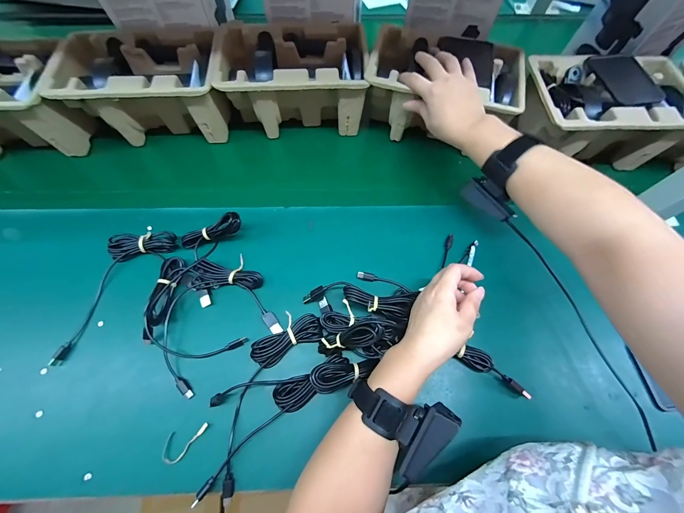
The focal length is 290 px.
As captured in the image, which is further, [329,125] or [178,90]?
[329,125]

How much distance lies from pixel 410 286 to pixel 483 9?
1.582 ft

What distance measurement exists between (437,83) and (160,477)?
556 mm

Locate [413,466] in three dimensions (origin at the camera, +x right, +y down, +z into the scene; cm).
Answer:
(6.7, 19.7, 27.4)

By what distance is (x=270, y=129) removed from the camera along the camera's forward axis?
49.2 centimetres

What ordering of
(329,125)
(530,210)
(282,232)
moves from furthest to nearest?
1. (329,125)
2. (282,232)
3. (530,210)

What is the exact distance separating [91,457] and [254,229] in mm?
313

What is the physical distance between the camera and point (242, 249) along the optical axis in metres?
0.411

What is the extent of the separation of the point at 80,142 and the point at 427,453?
659mm

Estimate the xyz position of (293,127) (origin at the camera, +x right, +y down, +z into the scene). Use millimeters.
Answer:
(-87, -232, 524)

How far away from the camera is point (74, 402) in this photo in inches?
13.33

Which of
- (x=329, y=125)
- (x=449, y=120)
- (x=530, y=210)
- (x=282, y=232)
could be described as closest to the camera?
(x=530, y=210)

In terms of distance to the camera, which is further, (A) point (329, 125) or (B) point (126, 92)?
(A) point (329, 125)

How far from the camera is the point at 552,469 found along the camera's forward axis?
0.702 ft

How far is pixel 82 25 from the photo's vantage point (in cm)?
71.3

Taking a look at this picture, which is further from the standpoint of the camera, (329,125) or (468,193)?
(329,125)

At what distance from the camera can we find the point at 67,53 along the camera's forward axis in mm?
427

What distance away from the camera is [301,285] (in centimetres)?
40.9

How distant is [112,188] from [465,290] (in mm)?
614

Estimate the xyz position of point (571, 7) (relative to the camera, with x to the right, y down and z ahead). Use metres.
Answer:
(0.531, -0.575, 0.676)

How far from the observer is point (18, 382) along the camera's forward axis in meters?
0.338

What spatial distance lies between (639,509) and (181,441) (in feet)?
1.258

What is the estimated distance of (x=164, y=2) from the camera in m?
0.445
